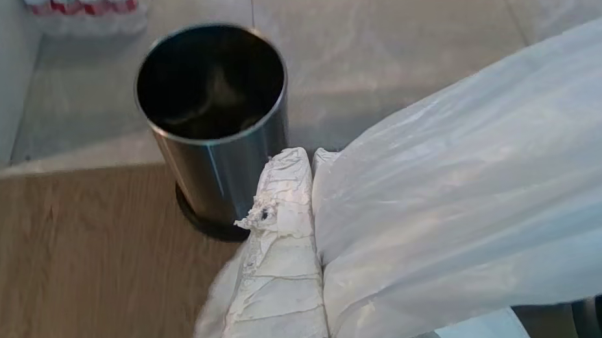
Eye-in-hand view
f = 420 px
the point at (187, 49)/the point at (213, 154) farther from lens = the point at (187, 49)
depth reading for the point at (313, 53) = 0.983 metres
which nearer the point at (196, 255) or the point at (45, 99) = the point at (196, 255)
